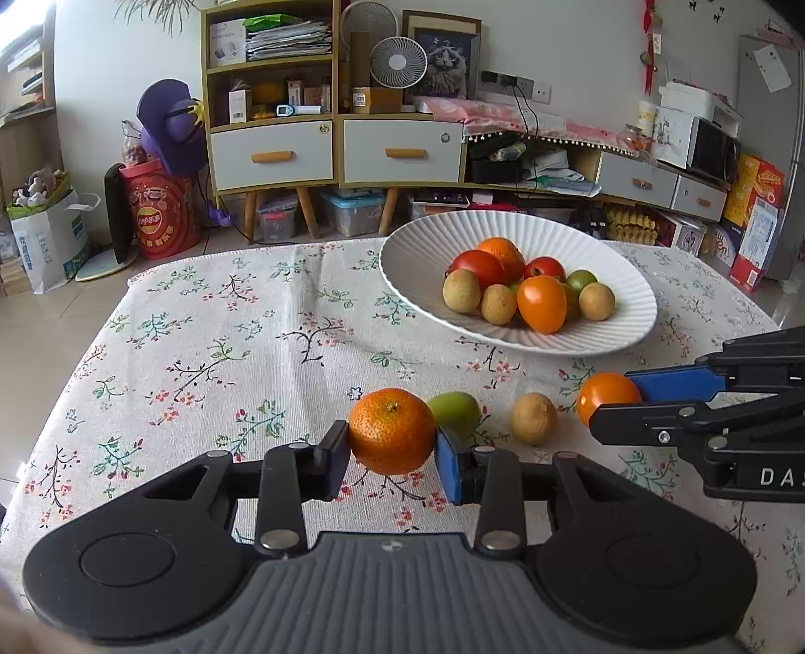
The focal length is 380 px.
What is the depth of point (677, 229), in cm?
127.9
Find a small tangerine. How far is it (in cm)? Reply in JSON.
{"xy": [391, 430], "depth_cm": 13.9}
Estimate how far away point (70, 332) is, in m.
0.782
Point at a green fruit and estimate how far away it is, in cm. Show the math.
Location: (455, 408)
Endpoints: (448, 392), (467, 439)
Apparent size = √((467 - 448)² + (439 - 392)²) = 51 px
Actual size ≈ 2.5 cm
Depth = focal length · actual size / apparent size = 380 · 2.5 / 51 = 18.6 cm
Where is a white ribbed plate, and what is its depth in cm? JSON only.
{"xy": [629, 321], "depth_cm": 21.6}
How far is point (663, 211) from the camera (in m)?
1.305
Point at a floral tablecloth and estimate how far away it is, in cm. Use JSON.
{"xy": [225, 352], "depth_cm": 23.9}
